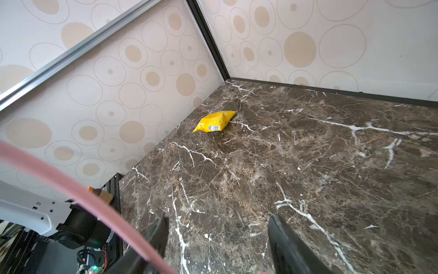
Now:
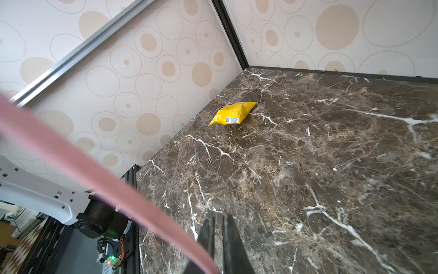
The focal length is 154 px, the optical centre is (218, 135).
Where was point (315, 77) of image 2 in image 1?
[285, 90]
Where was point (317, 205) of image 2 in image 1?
[284, 199]
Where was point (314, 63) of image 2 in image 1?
[284, 78]
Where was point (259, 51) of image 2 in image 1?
[239, 65]
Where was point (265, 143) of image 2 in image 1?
[243, 148]
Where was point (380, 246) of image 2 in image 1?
[329, 227]
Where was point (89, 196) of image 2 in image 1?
[71, 206]
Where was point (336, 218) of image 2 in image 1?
[299, 208]
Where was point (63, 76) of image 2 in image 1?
[42, 85]
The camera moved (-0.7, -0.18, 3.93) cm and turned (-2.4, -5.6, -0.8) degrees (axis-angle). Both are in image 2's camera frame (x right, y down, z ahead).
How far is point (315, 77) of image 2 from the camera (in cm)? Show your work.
Match in image 1: (285, 90)
Lens distortion: small
Corrected for the turn = (285, 90) rotated by (2.4, 5.6, 0.8) degrees = (306, 82)
Disparity in x = 306 - 315 = -9 px, too small to triangulate
Depth by eye ≈ 46.6 cm
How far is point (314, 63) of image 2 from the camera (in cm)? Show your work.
Match in image 1: (284, 78)
Lens distortion: small, but non-square pixels can throw off triangulation
Depth by eye ≈ 51.1 cm
